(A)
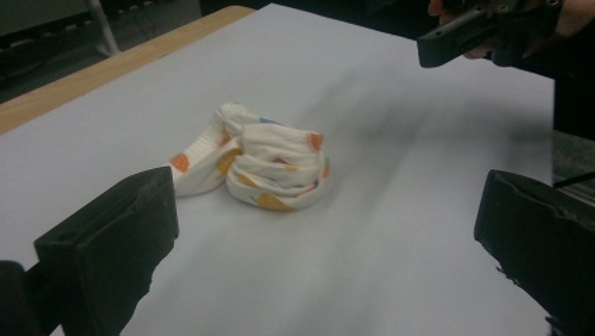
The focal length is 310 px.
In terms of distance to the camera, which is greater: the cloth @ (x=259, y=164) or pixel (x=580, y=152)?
Pixel (x=580, y=152)
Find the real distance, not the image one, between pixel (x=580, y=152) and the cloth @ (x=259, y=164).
~1.611 metres
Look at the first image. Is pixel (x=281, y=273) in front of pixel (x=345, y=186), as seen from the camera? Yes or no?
Yes
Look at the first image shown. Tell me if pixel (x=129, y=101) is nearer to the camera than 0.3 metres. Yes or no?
No
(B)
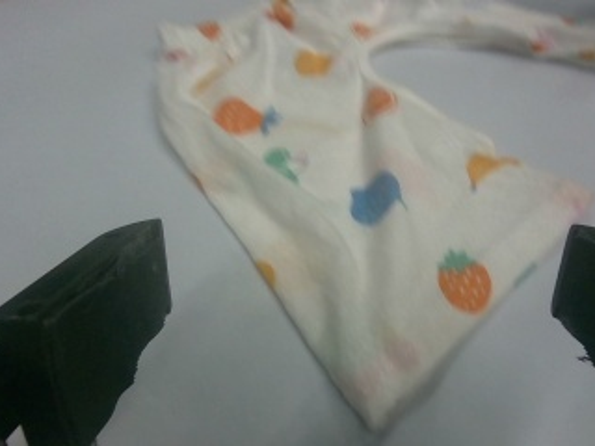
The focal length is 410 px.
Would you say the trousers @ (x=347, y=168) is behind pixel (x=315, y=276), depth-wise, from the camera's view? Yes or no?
Yes
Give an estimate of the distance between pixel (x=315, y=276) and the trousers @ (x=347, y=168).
~0.067 metres
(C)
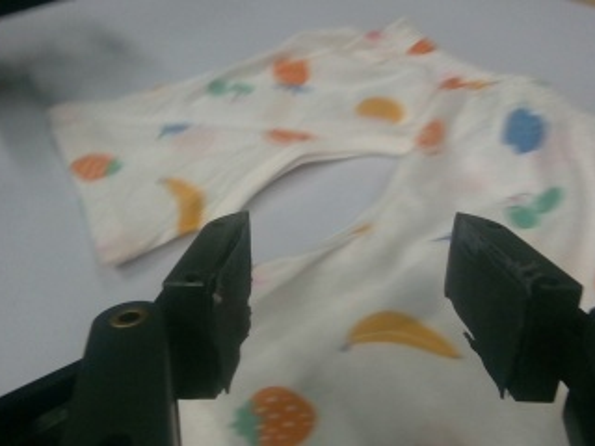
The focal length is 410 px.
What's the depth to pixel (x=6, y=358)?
~0.178 metres
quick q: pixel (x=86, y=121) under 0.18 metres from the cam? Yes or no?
No
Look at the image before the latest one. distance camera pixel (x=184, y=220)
~0.194 metres
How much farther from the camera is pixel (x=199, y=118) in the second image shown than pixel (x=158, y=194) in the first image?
0.151 metres
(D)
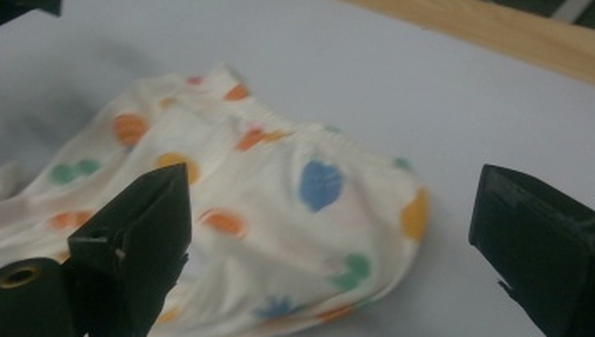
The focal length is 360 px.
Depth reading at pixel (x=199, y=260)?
~0.201 metres
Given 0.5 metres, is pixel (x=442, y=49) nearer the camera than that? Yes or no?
Yes
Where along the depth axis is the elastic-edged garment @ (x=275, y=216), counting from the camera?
~0.202 metres
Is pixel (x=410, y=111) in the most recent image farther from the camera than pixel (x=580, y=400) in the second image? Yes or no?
Yes
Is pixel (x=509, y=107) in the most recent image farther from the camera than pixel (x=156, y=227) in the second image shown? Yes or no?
Yes
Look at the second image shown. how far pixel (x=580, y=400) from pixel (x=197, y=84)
~0.250 metres
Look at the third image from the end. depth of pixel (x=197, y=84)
~0.252 metres
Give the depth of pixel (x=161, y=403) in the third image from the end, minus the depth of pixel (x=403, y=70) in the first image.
-0.299 metres
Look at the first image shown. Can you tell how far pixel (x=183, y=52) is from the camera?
~0.458 metres
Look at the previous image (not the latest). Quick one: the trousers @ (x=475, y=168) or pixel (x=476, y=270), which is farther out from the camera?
The trousers @ (x=475, y=168)
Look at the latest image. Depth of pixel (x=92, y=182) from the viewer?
~0.244 metres
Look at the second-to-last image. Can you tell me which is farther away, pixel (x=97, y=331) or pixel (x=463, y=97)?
Pixel (x=463, y=97)
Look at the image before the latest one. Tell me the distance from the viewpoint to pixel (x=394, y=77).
~0.275 metres
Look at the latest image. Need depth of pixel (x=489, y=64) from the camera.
~0.274 metres
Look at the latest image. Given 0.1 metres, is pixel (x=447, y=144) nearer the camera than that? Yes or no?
No
